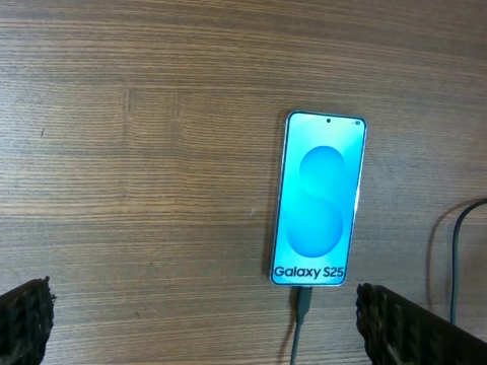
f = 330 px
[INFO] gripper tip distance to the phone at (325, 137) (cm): 20.7
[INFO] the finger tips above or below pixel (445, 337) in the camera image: above
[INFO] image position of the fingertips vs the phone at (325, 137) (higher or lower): lower
